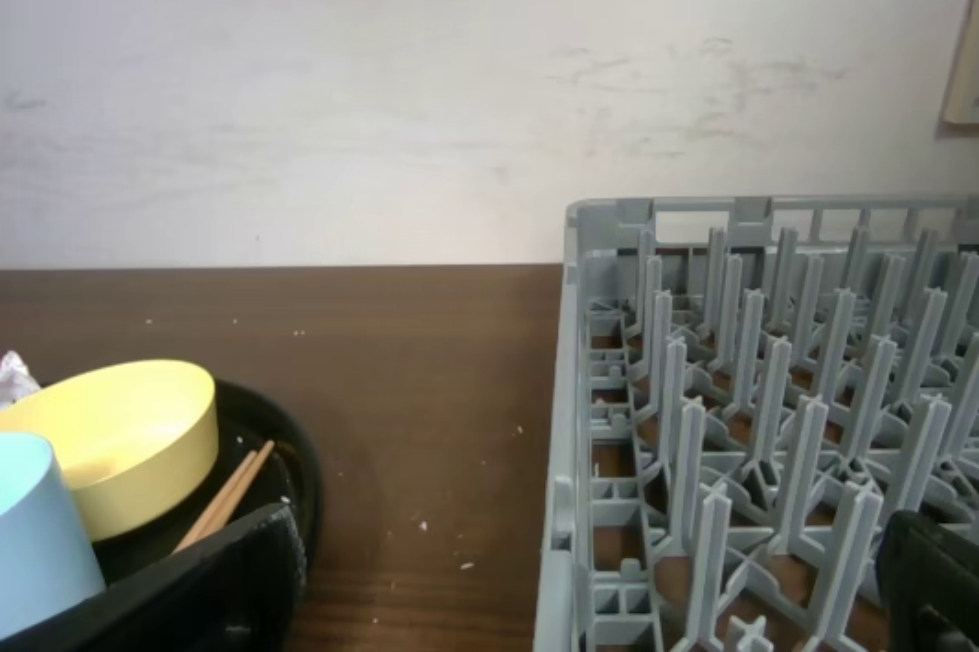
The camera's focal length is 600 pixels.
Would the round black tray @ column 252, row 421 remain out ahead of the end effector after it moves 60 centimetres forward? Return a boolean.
false
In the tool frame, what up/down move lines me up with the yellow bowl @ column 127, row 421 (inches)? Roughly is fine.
The up/down move of the end effector in its own frame that lines it up with the yellow bowl @ column 127, row 421 is 6 inches down.
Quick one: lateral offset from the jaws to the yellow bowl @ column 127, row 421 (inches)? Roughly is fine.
Roughly 11 inches to the left.
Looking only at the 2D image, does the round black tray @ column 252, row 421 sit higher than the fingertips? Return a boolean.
True.
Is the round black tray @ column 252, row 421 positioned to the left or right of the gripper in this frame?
For the round black tray @ column 252, row 421, it's left.
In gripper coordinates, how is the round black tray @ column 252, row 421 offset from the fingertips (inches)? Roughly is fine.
Shift 8 inches to the left, 6 inches down and 10 inches forward.
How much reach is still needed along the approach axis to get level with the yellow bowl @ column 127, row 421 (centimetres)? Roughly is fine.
24 centimetres from the fingertips.
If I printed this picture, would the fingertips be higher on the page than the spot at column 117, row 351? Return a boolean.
False.
